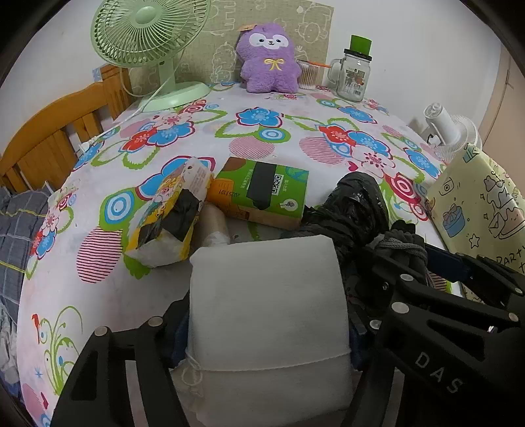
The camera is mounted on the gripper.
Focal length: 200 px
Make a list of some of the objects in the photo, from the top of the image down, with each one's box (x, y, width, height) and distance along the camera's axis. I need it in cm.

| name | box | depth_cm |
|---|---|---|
| glass mason jar | [327, 49, 45, 53] | 37.0 |
| cotton swab container | [297, 60, 32, 30] | 39.8 |
| green cardboard box | [207, 157, 101, 73] | 14.5 |
| black plastic bag | [282, 172, 106, 96] | 12.8 |

